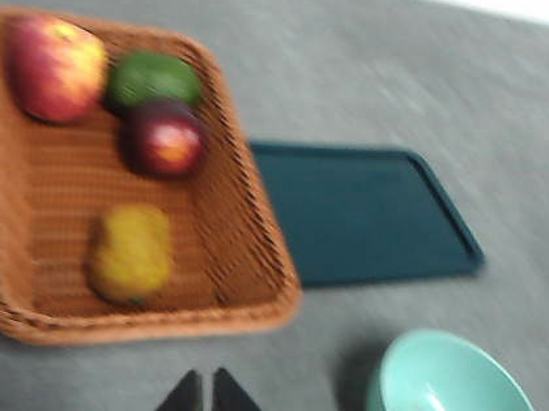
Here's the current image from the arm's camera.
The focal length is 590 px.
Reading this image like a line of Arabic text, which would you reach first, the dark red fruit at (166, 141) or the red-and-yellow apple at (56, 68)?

The dark red fruit.

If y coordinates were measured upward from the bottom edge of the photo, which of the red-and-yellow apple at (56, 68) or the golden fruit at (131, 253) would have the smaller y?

The golden fruit.

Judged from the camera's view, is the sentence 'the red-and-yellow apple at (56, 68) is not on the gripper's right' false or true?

True.

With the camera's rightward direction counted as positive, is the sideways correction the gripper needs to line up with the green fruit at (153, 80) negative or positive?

Negative.

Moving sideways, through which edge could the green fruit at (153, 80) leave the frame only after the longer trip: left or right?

Right.

